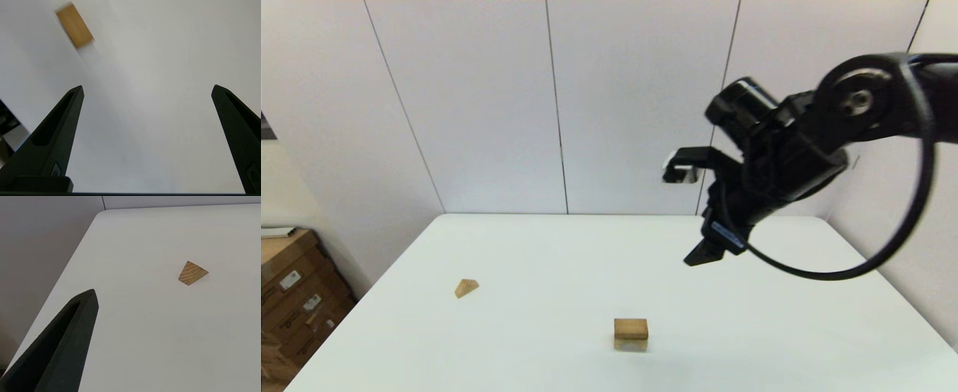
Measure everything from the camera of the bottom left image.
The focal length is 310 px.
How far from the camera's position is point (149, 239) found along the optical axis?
0.610m

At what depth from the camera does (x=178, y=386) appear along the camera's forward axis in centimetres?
33.3

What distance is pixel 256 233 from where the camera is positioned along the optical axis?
56.8 cm

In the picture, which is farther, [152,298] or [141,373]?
[152,298]

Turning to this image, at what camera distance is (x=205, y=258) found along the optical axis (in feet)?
1.724

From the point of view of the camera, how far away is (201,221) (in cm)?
64.0

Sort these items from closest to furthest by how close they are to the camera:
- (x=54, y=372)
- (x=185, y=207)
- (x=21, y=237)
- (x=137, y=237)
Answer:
(x=54, y=372) < (x=137, y=237) < (x=185, y=207) < (x=21, y=237)

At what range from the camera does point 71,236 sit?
32.13 inches

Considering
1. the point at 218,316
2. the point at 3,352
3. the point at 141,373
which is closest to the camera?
the point at 141,373

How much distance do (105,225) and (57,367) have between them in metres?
0.626

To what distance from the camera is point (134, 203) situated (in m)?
0.732

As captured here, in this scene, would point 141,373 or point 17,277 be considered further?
point 17,277

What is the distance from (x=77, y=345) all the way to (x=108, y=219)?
0.635 metres

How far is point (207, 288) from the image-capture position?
460 millimetres

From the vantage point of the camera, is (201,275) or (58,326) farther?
(201,275)

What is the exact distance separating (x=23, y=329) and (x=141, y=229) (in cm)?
61.1

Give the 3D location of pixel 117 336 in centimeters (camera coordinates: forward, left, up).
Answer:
(41.3, 1.6, -5.7)

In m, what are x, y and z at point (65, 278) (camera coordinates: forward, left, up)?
(0.541, 0.103, 0.024)

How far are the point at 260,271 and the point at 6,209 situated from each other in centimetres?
61.5

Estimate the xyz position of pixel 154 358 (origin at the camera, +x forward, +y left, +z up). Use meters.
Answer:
(0.371, -0.030, -0.079)

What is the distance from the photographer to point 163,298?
18.06 inches

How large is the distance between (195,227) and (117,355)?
0.349 meters

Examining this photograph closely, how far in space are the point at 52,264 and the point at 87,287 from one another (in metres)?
0.398
